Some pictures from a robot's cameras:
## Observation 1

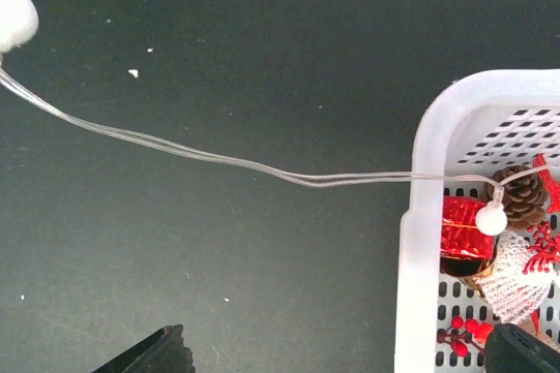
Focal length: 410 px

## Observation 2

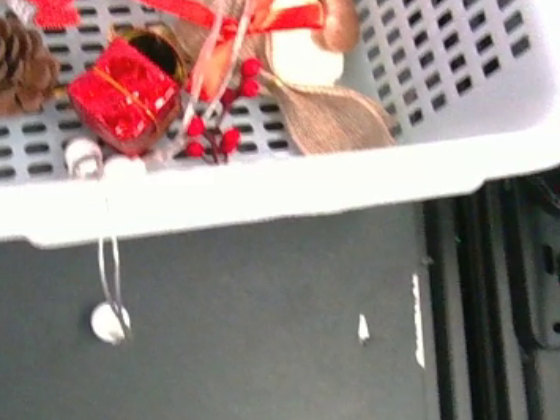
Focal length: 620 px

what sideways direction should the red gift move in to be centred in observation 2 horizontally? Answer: Right.
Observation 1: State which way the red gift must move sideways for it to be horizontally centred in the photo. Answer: Left.
